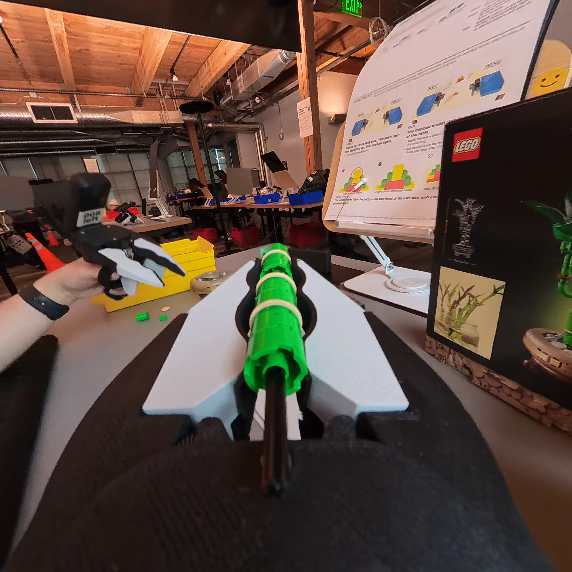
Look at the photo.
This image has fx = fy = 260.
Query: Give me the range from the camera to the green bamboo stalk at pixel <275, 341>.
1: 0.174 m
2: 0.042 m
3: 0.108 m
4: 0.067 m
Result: 4
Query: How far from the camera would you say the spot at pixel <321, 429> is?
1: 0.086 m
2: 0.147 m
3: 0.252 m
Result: 3
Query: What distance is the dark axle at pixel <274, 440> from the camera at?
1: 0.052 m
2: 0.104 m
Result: 1
